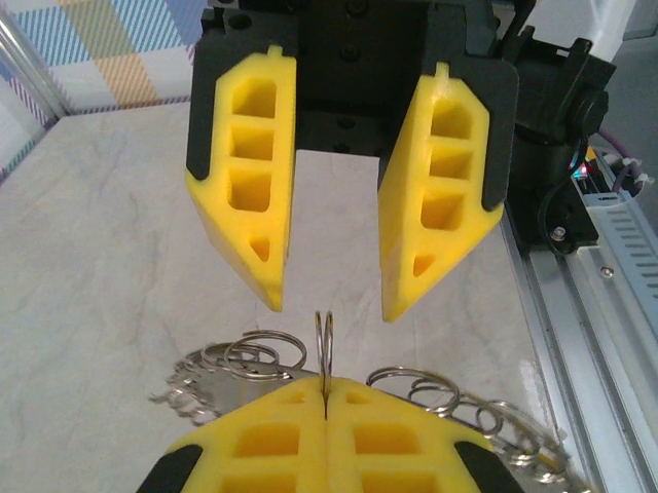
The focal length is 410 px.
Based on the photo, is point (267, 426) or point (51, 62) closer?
point (267, 426)

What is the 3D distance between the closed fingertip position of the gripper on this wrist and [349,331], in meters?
0.27

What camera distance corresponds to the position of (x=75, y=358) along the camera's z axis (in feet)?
1.27

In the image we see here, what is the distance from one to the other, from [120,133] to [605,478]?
2.438 ft

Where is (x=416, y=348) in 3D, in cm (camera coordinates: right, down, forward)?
(7.8, 8.4, 33.7)

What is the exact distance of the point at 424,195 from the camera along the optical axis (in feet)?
0.33

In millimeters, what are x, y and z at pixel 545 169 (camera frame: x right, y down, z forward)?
(214, -75, 386)

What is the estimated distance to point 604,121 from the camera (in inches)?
18.93

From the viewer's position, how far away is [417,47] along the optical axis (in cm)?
11.3

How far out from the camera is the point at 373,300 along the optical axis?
1.229 ft

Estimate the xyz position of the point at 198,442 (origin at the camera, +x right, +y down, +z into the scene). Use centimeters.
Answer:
(-2.0, 3.1, 6.4)

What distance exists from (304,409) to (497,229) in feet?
1.24

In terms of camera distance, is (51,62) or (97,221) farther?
(51,62)

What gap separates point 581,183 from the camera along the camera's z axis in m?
0.43

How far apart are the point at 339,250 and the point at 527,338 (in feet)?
0.63

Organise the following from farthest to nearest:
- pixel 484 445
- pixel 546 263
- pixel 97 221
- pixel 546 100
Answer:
pixel 97 221
pixel 546 263
pixel 546 100
pixel 484 445

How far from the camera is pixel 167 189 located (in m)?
0.54

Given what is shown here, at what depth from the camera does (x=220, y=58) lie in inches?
3.95

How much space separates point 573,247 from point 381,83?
318 millimetres

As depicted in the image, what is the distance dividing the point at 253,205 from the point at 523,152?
354 mm

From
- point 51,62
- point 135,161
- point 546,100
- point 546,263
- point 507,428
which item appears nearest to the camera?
point 507,428

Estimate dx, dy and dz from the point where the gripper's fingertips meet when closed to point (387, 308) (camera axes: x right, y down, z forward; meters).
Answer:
(0.017, -0.019, 0.017)

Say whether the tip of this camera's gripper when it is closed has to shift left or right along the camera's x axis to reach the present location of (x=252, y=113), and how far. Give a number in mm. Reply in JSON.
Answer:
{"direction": "left", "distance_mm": 20}

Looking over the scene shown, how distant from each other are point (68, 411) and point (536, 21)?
1.694ft

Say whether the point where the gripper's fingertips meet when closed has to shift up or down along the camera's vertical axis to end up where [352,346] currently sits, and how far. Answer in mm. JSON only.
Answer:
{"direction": "down", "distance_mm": 50}

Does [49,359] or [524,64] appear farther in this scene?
[49,359]

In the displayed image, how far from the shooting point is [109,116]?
71.5 centimetres
